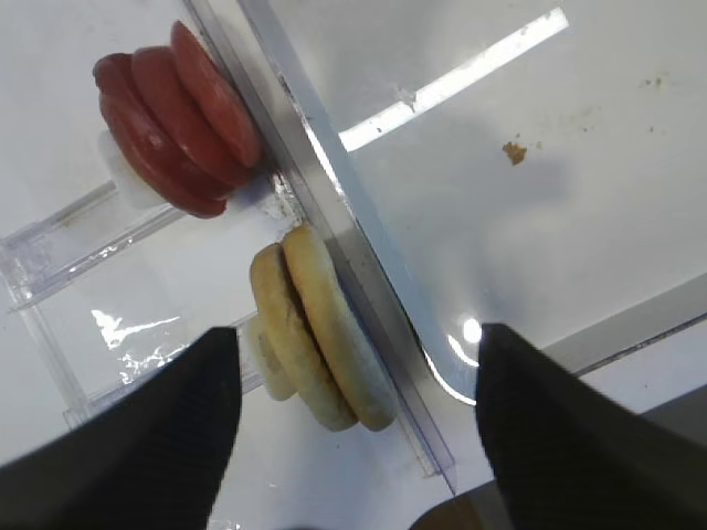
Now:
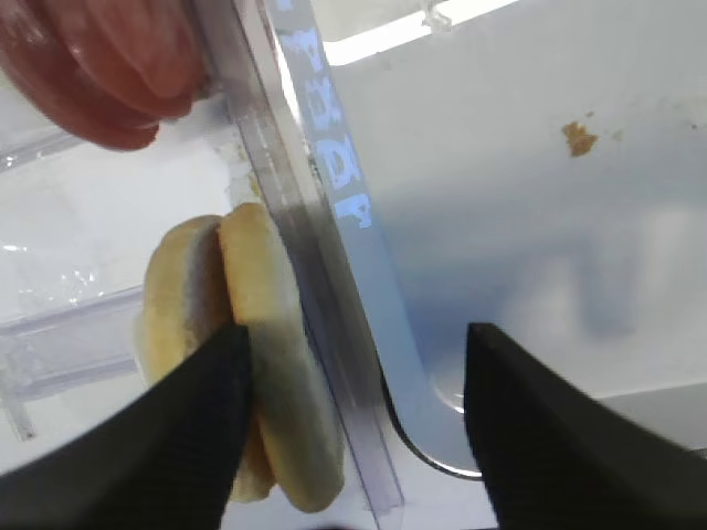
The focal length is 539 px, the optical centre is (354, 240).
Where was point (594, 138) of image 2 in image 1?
[525, 150]
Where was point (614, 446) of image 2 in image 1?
on the gripper
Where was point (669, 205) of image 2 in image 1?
[585, 183]
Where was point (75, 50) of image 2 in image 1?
[184, 146]
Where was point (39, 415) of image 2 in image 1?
hidden
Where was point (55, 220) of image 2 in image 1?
[146, 291]
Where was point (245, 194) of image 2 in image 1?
hidden
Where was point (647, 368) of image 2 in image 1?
[605, 301]
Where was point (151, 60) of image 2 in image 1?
[242, 139]
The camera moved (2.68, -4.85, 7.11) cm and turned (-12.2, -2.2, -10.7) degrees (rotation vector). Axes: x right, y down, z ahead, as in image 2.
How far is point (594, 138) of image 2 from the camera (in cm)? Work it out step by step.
In image 1: (525, 150)
Lens distortion: small
With the camera's turn undone = (525, 150) rotated by (12.2, 2.2, 10.7) degrees = (584, 63)
Shift in y = 63 - 138 = -75 px
Pixels from centre = 63 - 240 = -177 px
Depth = (focal length * move down - pixels from centre * move ahead) / shift = (539 * (-4.85) - (-177) * 7.11) / (-75) = (-2614.15 - (-1258.47)) / (-75) = -1355.68 / (-75) = 18.1 cm
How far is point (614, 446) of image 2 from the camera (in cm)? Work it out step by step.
In image 1: it moves with the camera, so can't triangulate
Depth: about 7.0 cm
